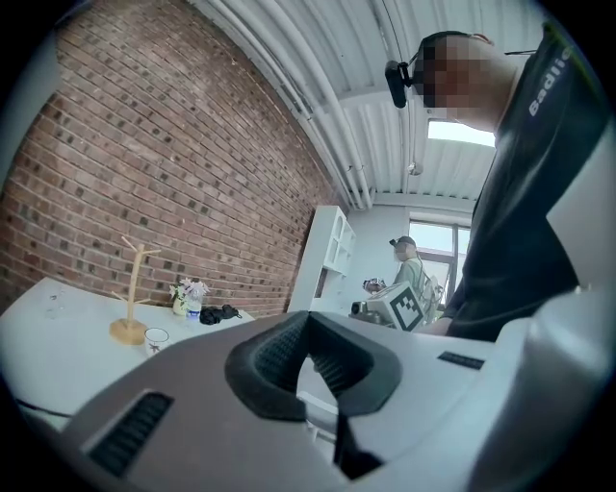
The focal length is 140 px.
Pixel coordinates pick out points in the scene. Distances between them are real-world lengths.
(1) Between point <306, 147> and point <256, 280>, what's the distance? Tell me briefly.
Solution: 1.45m or so.
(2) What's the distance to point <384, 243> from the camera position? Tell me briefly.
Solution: Roughly 2.33m.
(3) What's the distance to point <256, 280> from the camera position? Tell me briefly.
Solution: Around 1.13m.
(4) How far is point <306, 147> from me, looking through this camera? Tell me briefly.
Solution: I'd say 1.43m.
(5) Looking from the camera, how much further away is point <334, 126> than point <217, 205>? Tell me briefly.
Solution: About 0.53m further away.
